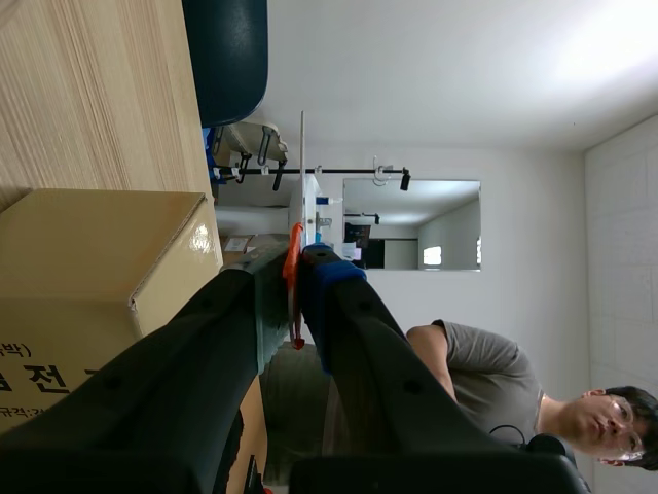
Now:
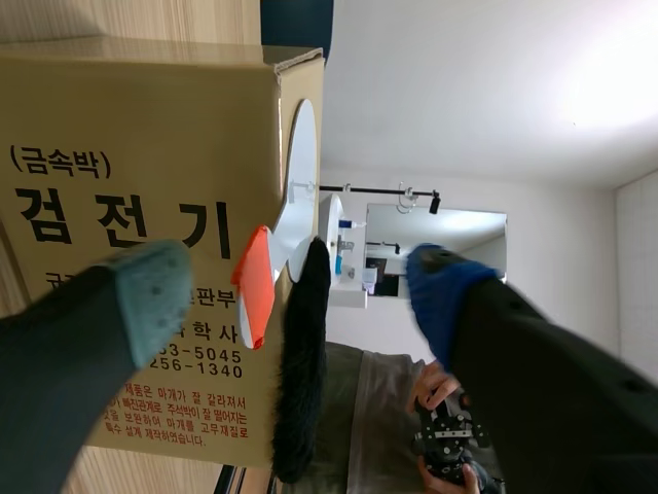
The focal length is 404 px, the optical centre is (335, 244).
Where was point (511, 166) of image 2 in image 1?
[482, 134]
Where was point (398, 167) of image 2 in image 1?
[371, 140]
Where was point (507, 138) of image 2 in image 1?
[475, 108]
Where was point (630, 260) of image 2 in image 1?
[598, 220]
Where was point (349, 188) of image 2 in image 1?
[320, 170]
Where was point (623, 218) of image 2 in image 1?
[592, 179]
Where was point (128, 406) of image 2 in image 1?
hidden
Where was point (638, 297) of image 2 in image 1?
[605, 256]
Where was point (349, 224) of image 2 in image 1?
[326, 201]
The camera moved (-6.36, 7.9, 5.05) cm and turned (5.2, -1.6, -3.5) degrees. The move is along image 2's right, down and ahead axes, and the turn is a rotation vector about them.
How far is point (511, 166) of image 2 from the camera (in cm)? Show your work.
In image 1: (482, 134)
Lens distortion: small
With the camera's turn undone = (482, 134) rotated by (-5.2, 1.6, 3.5) degrees = (497, 181)
Disparity in y = 181 - 166 = 15 px
Pixels from centre = 181 - 244 = -63 px
Depth = (focal length × move down - pixels from centre × move ahead) / disparity = (404 × 7.9 - (-63) × 5.05) / 15 = (3191.6 - (-318.15)) / 15 = 3509.75 / 15 = 234.0 cm
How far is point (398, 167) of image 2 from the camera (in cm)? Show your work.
In image 1: (371, 140)
Lens distortion: small
With the camera's turn undone = (371, 140) rotated by (-5.2, 1.6, 3.5) degrees = (387, 181)
Disparity in y = 181 - 167 = 14 px
Pixels from centre = 181 - 244 = -63 px
Depth = (focal length × move down - pixels from centre × move ahead) / disparity = (404 × 7.9 - (-63) × 5.05) / 14 = (3191.6 - (-318.15)) / 14 = 3509.75 / 14 = 250.7 cm
